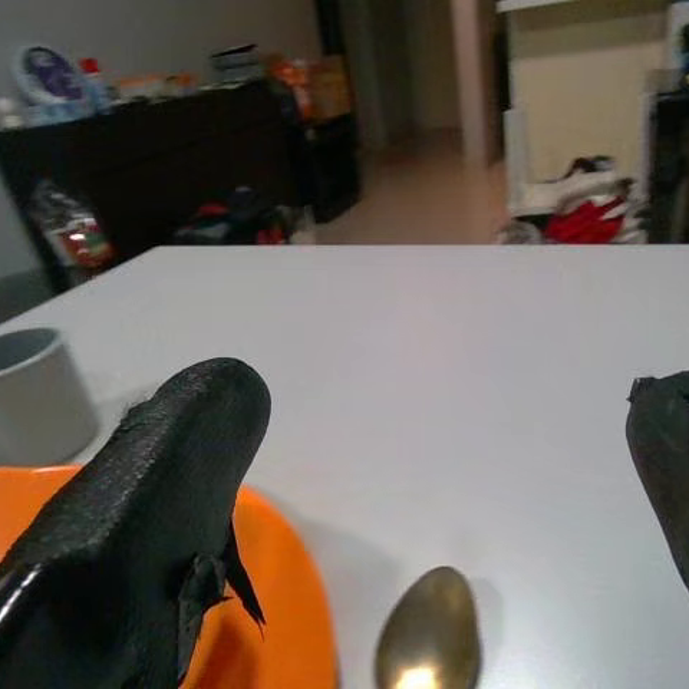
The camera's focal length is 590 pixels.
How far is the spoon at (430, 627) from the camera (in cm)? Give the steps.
Actual span ≈ 3.9 cm
Endpoints: (383, 627), (477, 627)
Apparent span = 477 − 383 = 94 px
Distance = focal length × actual span / apparent span = 590 × 3.9 / 94 = 24.5 cm
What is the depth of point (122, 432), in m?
0.072
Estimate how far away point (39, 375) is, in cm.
37.6
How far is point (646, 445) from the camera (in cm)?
9.3
